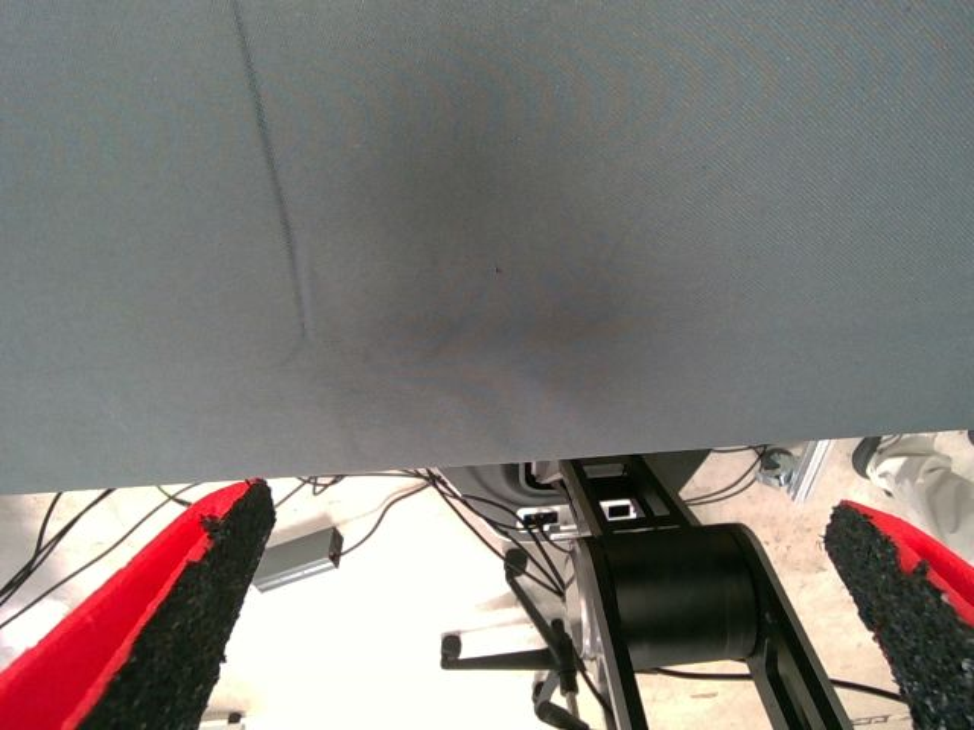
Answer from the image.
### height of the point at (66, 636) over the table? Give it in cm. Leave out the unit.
15.0

